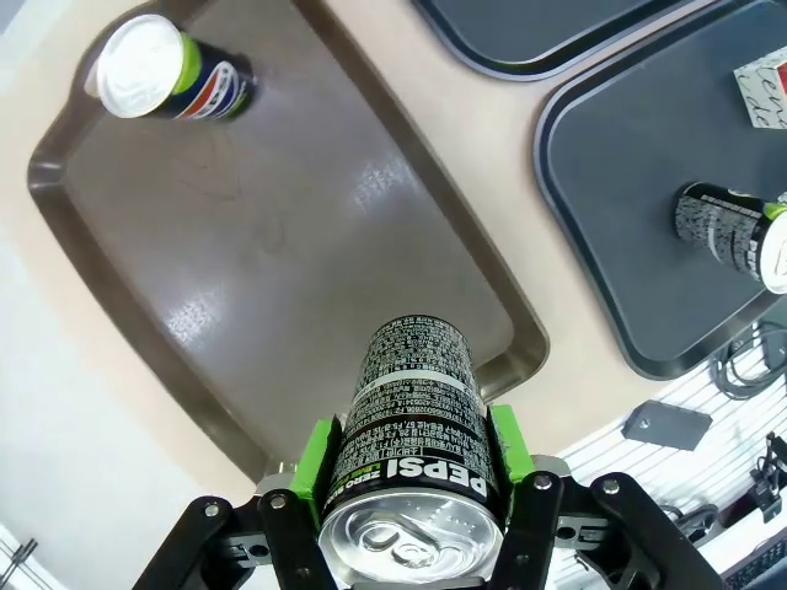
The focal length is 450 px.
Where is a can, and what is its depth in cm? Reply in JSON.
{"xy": [413, 510], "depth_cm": 10.0}
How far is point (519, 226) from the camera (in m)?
0.31
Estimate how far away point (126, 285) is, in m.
0.34
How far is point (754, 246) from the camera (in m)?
0.20
